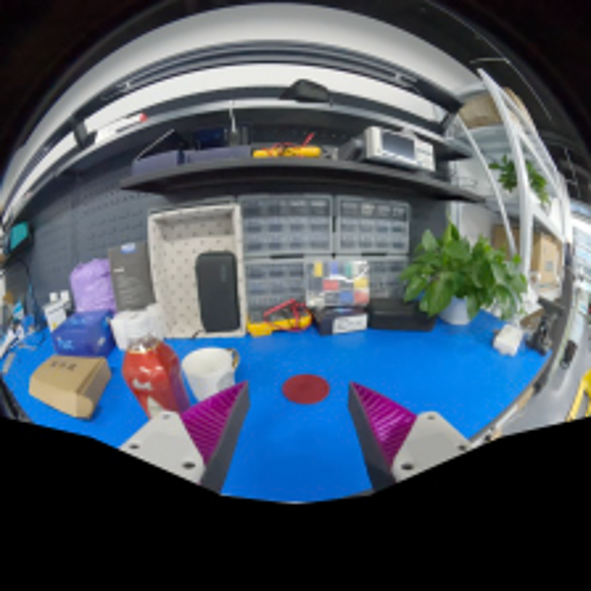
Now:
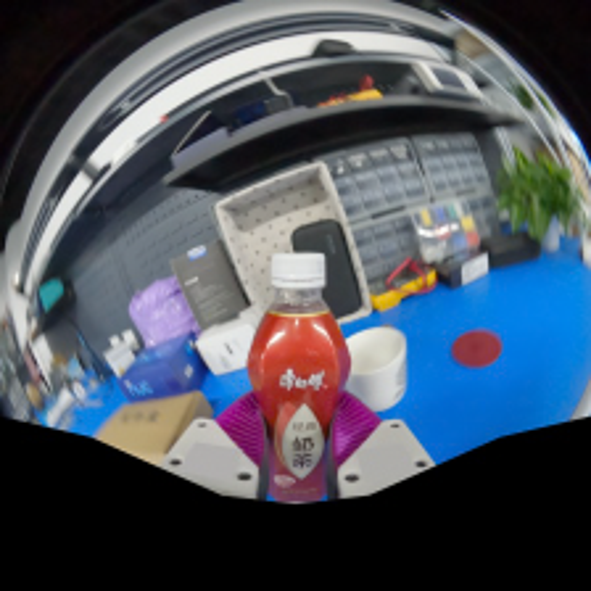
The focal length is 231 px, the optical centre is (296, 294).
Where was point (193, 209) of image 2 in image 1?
[140, 204]
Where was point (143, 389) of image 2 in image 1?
[68, 345]
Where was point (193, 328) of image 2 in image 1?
[112, 307]
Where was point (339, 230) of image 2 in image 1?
[232, 264]
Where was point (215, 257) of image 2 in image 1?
[140, 256]
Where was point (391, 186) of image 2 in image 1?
[298, 234]
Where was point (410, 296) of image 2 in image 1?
[281, 331]
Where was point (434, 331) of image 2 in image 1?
[280, 364]
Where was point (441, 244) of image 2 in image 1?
[327, 294]
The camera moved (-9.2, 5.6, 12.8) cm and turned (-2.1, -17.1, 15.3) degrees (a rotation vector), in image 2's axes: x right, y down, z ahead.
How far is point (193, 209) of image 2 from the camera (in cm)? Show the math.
Match in image 1: (140, 204)
Lens distortion: too large to triangulate
Depth by eye ≈ 68.2 cm
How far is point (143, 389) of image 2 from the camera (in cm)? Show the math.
Match in image 1: (68, 345)
Lens distortion: too large to triangulate
Depth by eye ≈ 38.8 cm
